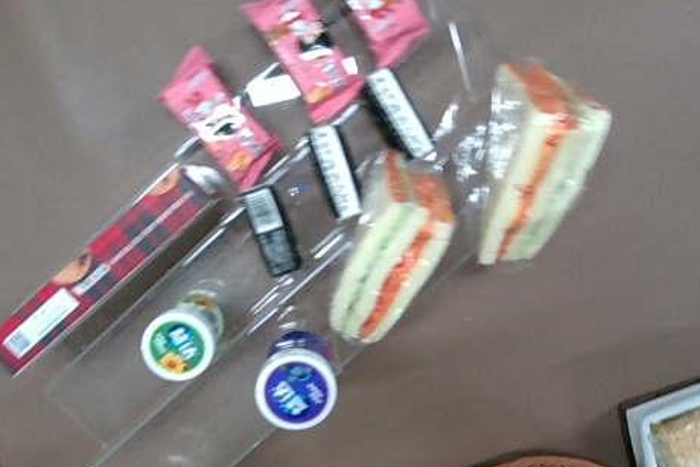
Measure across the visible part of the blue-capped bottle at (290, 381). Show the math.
Real span ≈ 5.4 cm
Endpoints: (256, 381), (335, 381)
Span in pixels = 335 − 256 = 79 px
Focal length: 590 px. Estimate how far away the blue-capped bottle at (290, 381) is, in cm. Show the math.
Depth = focal length × real span / span in pixels = 590 × 5.4 / 79 = 40.3 cm
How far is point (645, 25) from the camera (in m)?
0.587
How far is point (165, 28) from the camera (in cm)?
56.8
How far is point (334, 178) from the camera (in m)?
0.463
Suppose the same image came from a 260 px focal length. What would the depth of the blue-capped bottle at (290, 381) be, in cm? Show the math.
Depth = focal length × real span / span in pixels = 260 × 5.4 / 79 = 17.8 cm
